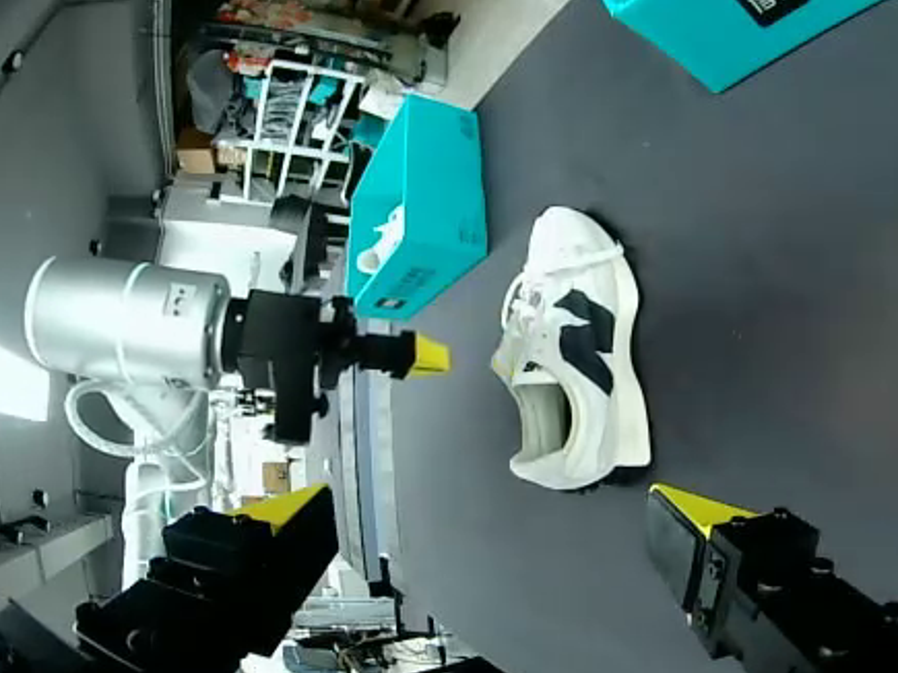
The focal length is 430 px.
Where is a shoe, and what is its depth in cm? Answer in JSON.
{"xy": [564, 364], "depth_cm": 36.3}
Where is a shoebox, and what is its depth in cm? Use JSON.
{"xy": [426, 168], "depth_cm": 63.5}
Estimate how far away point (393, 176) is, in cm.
89.0
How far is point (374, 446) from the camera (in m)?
1.328
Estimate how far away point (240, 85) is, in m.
2.714
